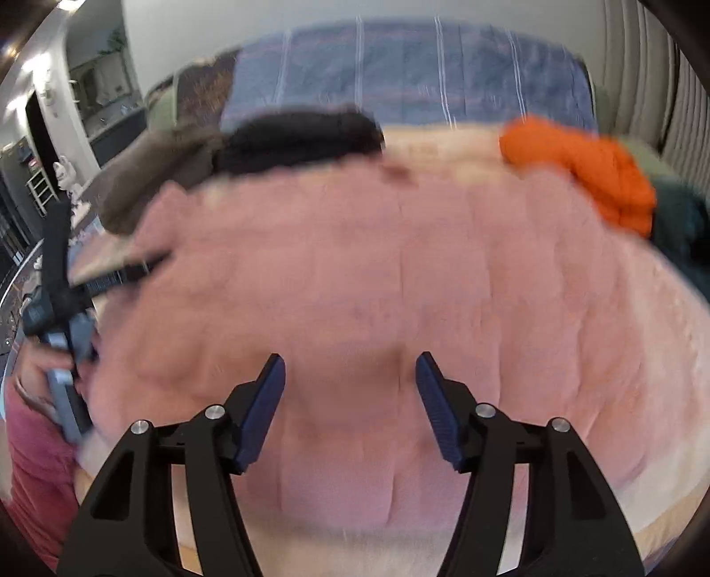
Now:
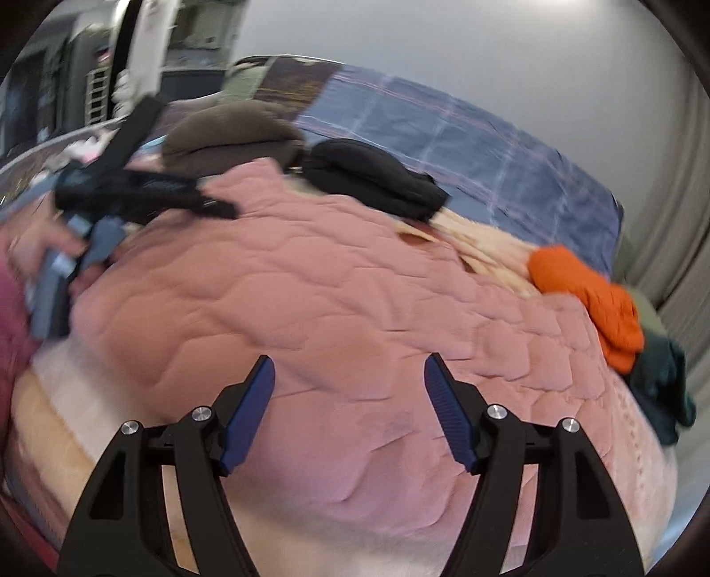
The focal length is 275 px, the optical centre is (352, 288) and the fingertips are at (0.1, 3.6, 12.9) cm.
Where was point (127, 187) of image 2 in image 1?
[73, 297]
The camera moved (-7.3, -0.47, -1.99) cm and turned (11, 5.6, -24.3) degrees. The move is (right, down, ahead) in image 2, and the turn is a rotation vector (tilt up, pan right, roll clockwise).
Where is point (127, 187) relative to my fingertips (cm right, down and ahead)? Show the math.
Same point in image 1: (73, 297)
Lens distortion: too large to triangulate
Depth by eye ≈ 12.2 cm
Right of the camera ≈ -14.5 cm
Down from the camera ≈ -6.5 cm
From the fingertips = (right, down, depth) − fingertips = (-14.5, -6.5, 12.2) − (0.1, 3.6, 12.9) = (-14.6, -10.1, -0.7) cm
Would closing now pinch that exact spot? no
